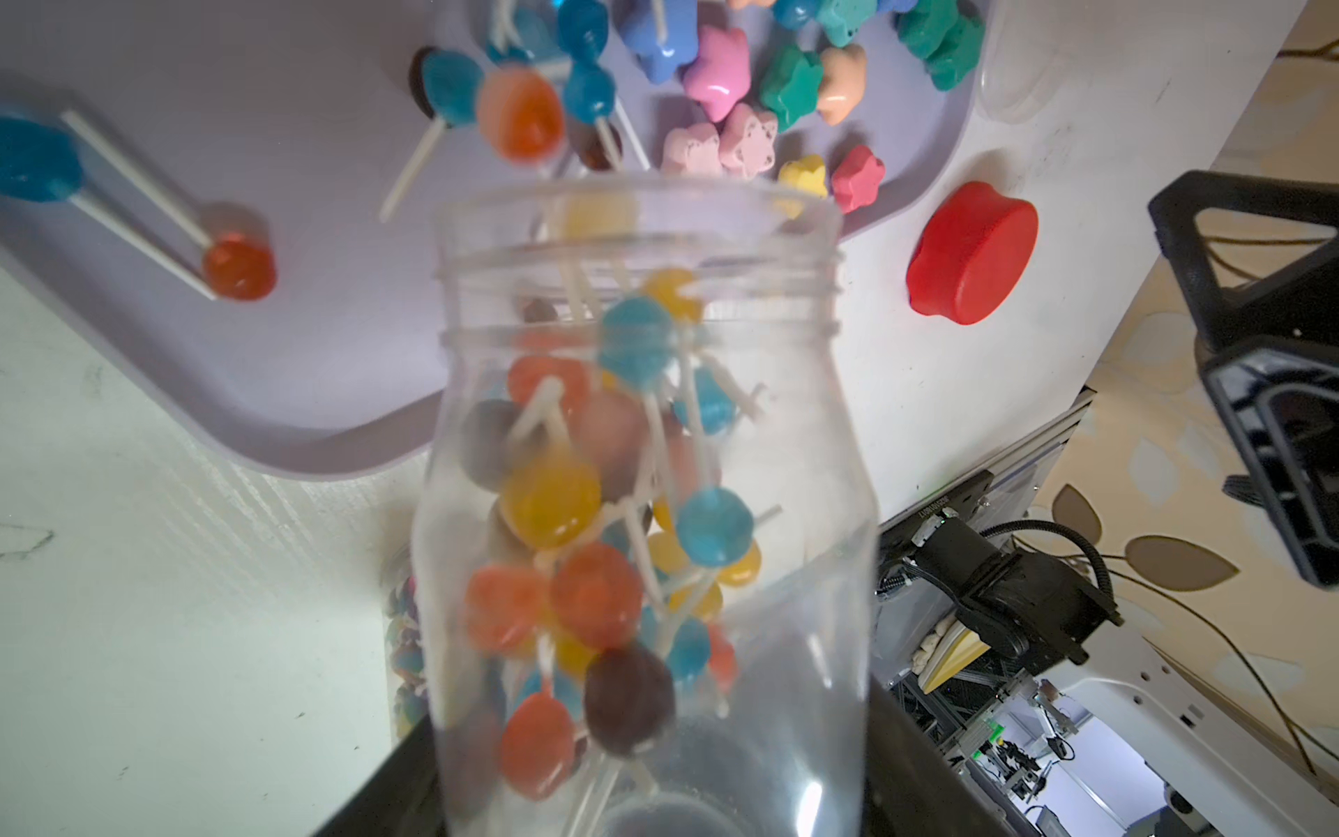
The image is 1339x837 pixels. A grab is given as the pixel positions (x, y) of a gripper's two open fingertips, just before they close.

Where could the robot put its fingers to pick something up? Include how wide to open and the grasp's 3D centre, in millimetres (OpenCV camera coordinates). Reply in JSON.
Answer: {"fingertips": [[195, 156], [279, 354]], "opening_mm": 48, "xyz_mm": [-110, -36, 121]}

